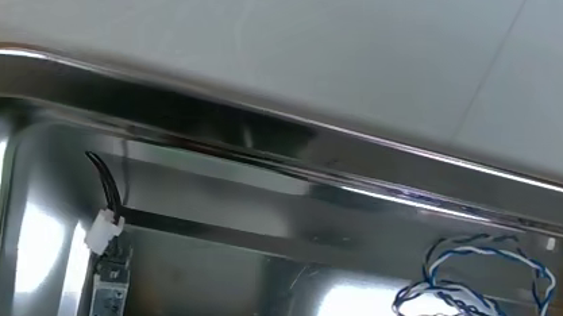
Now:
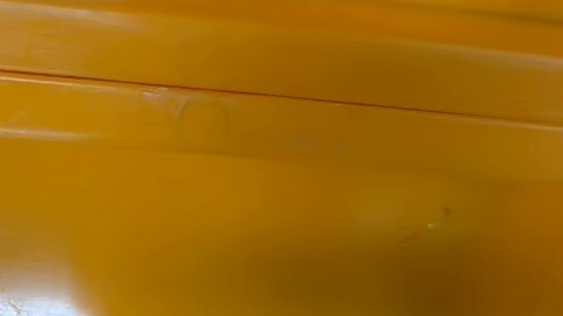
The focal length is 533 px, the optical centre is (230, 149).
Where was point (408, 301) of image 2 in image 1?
out of view
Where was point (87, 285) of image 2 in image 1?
out of view
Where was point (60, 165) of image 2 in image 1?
out of view
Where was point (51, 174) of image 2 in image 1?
out of view
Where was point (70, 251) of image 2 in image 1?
out of view
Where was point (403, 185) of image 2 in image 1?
out of view
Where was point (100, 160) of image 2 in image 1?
out of view
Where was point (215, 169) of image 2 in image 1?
out of view
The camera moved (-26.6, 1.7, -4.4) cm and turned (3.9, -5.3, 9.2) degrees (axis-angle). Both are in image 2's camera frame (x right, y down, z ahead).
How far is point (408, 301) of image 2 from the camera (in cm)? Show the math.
In image 1: out of view, so can't triangulate
Estimated depth ≈ 21.6 cm
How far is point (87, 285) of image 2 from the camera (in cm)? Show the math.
In image 1: out of view, so can't triangulate
Estimated depth ≈ 20.4 cm
